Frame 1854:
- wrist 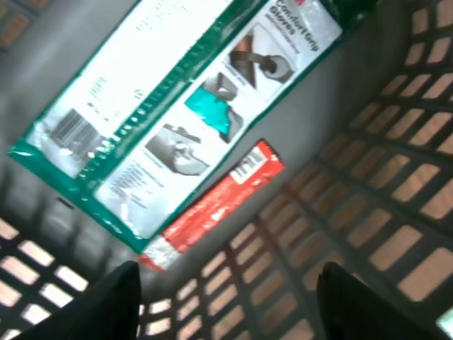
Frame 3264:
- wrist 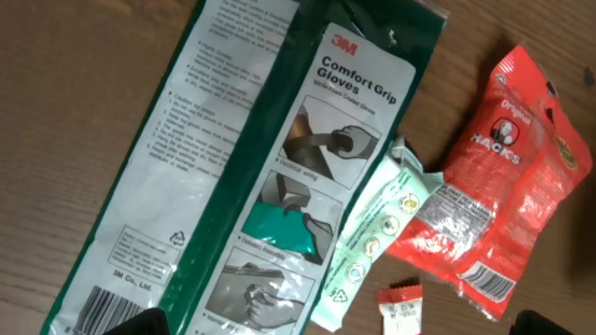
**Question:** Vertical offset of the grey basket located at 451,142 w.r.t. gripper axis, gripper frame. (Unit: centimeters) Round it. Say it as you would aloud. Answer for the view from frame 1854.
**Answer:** up one centimetre

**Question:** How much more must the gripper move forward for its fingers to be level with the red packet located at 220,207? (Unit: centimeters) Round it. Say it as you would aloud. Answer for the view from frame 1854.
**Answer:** sixteen centimetres

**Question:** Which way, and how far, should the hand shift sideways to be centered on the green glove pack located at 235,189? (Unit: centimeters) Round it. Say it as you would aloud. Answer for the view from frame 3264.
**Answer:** left six centimetres

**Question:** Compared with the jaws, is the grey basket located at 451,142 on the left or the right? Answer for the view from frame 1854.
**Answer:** right

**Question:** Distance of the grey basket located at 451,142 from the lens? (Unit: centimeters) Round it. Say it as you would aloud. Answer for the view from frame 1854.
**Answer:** seventeen centimetres

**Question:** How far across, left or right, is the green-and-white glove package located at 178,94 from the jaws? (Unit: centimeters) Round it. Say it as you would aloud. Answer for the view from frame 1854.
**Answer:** left four centimetres

